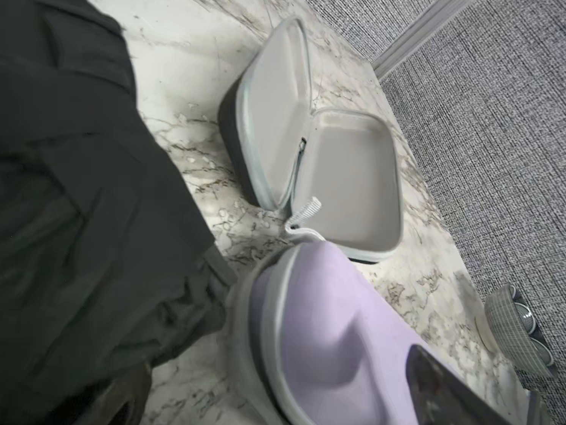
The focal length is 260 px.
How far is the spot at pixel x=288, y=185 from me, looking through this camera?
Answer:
approx. 7.2 in
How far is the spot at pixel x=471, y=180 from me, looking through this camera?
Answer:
approx. 22.3 in
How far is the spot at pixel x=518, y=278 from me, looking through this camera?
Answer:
approx. 20.0 in
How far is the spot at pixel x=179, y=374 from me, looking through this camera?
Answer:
approx. 4.0 in
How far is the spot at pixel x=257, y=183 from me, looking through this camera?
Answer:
approx. 5.5 in
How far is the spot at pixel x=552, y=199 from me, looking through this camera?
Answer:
approx. 19.0 in
